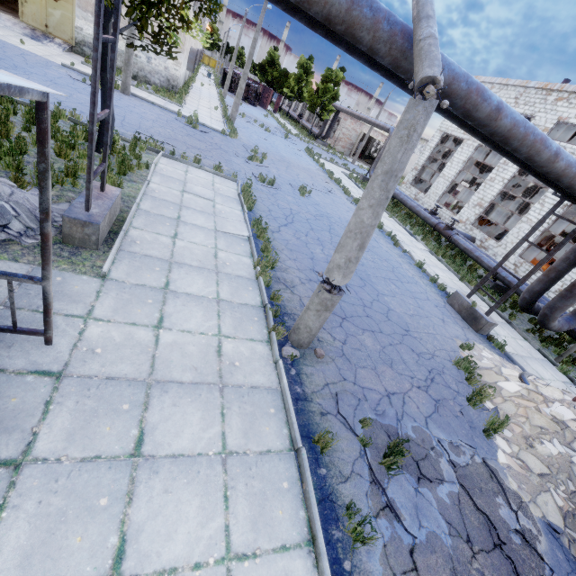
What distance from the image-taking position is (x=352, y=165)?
38.4m

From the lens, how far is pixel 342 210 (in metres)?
16.4

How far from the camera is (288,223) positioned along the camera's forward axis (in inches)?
435

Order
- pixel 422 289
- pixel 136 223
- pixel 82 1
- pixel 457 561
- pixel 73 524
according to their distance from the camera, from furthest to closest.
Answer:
1. pixel 82 1
2. pixel 422 289
3. pixel 136 223
4. pixel 457 561
5. pixel 73 524

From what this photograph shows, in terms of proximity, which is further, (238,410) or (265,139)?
(265,139)

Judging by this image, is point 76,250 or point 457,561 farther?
point 76,250

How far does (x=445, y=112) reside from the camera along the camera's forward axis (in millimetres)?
6391

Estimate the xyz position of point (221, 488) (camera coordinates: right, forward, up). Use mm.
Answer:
(-767, 3338, -2321)

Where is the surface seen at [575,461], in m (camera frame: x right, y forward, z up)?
(5.77, 5.78, -3.48)

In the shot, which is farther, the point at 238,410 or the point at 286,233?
the point at 286,233

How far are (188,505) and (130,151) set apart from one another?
1051 cm

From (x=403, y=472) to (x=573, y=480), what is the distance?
3945mm

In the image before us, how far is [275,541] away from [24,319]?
424 centimetres

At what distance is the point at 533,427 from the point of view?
20.7ft

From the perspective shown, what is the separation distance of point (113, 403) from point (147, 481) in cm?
102

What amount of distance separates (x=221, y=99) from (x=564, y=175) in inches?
1341

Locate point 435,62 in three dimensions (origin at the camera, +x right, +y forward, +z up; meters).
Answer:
(2.03, 3.97, 3.11)

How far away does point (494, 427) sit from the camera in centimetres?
615

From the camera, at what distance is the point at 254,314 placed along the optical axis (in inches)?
236

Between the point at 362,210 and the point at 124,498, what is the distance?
15.4ft

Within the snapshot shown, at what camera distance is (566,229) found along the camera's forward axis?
3180cm

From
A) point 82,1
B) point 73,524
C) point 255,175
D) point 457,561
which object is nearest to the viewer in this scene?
point 73,524

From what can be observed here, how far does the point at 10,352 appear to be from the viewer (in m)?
3.52
